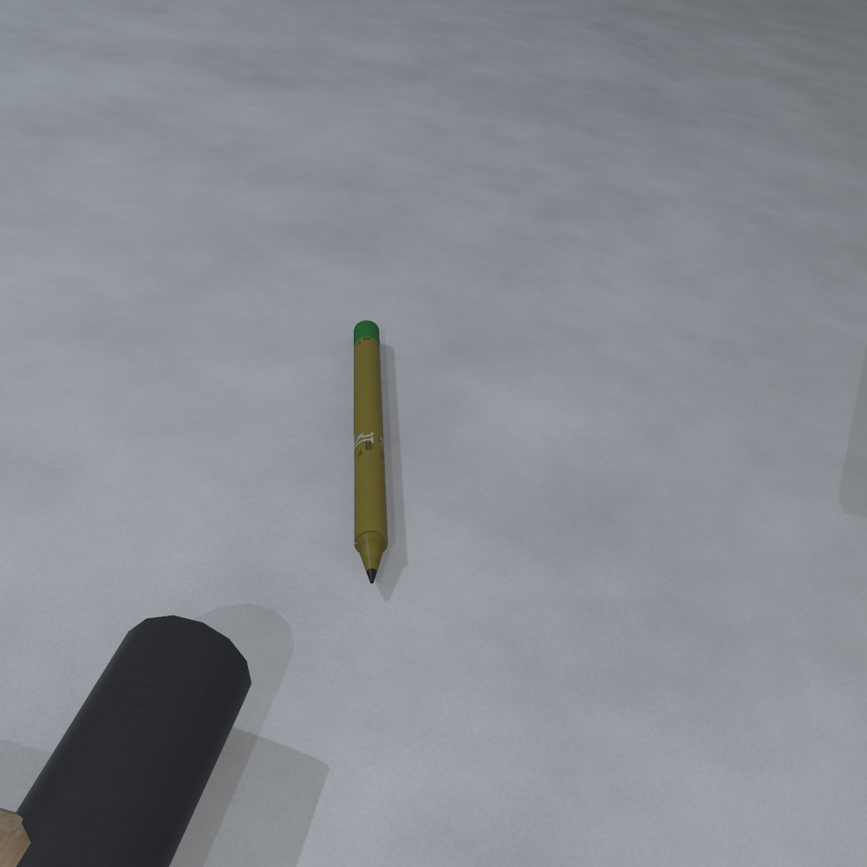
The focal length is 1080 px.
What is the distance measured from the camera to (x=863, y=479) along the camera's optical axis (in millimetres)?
343

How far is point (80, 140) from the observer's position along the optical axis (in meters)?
0.469

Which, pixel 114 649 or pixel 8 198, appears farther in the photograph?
pixel 8 198

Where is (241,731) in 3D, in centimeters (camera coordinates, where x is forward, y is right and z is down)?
(22.1, -3.9, 6.1)

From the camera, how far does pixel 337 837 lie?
8.04 inches

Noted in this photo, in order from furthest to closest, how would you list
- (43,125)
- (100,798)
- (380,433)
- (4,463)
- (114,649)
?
(43,125)
(380,433)
(4,463)
(114,649)
(100,798)

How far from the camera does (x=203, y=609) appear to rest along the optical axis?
24.8 cm

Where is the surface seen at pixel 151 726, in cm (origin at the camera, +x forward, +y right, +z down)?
(18.6, -4.9, 5.0)

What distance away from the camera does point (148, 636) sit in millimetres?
204

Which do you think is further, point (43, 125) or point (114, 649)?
point (43, 125)

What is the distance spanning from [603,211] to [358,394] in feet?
0.746

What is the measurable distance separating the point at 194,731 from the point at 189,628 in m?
0.022

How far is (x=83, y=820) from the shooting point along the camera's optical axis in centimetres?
16.9

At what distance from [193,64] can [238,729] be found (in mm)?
455

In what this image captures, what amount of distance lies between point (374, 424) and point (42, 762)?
13.4 centimetres

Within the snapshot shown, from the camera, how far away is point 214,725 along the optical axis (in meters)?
0.197

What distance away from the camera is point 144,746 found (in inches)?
7.19

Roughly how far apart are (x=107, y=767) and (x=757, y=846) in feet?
0.424

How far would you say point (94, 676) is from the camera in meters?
0.226

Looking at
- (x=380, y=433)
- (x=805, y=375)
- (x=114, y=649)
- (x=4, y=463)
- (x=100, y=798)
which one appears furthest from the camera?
(x=805, y=375)

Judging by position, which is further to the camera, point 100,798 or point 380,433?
point 380,433

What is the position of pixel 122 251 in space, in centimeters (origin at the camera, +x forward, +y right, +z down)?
(38.8, -11.2, -6.5)
